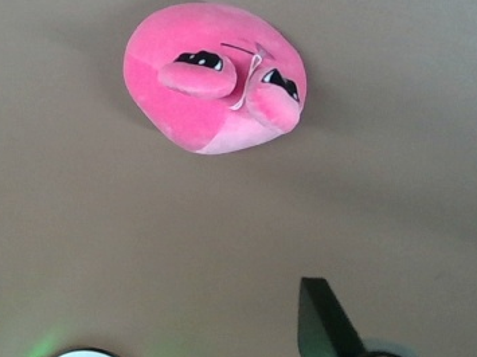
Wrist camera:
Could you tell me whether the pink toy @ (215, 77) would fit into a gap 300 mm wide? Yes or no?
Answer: Yes
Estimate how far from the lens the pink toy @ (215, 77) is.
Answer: About 41.2 cm from the camera.
